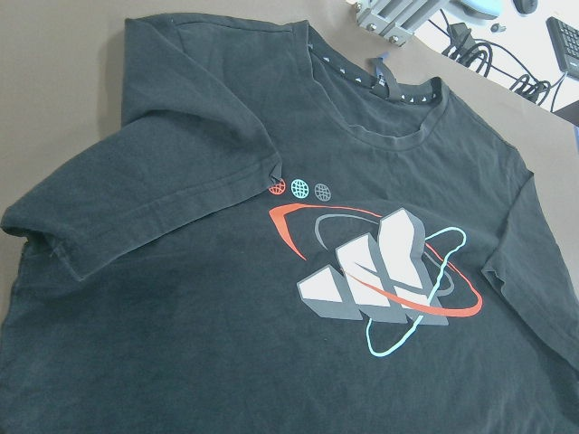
From the camera, how far is pixel (442, 123)? [centimeters] No need to be exact. 49 cm.
From the camera, how far is pixel (259, 318)? [centimeters] No need to be exact. 31 cm.
From the camera, how far is pixel (191, 34)? [centimeters] No need to be exact. 35 cm.
From the camera, how far is pixel (193, 84)? [centimeters] No need to be exact. 31 cm.
From the camera, how far is pixel (223, 369)? [centimeters] No need to be exact. 29 cm.
From the camera, how far is pixel (433, 392)? [centimeters] No need to be exact. 38 cm.
Please tell me the depth of pixel (522, 156) as seen from the camera. [centimeters] No need to be exact. 56 cm.
Pixel (433, 392) and pixel (191, 34): distance? [centimeters] No need to be exact. 37 cm.
